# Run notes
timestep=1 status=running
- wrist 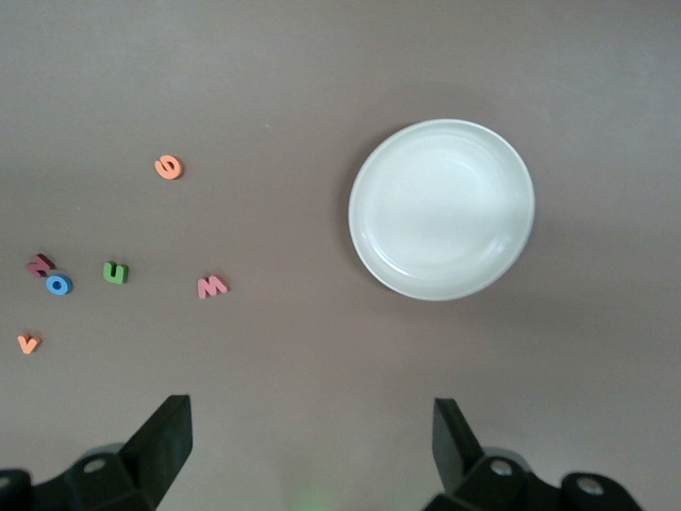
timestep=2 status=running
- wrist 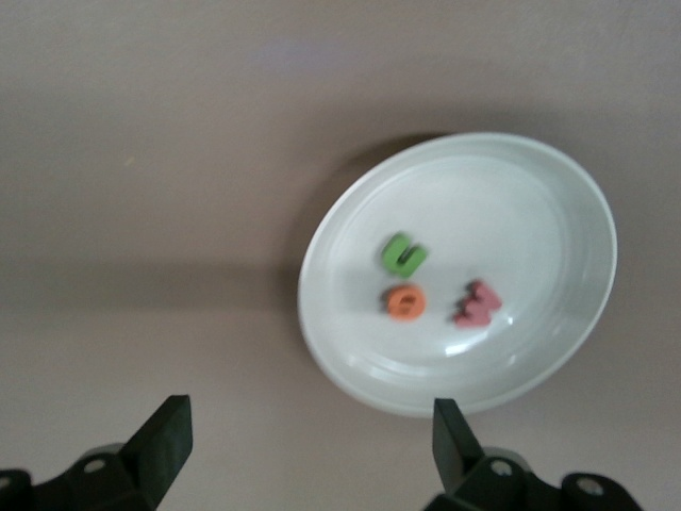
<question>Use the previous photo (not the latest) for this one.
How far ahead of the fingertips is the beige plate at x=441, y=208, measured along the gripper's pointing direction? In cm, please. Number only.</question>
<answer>30.7</answer>
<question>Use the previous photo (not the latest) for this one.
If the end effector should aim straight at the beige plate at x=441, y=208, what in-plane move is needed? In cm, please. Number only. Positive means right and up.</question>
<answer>(+12.4, +7.9)</answer>
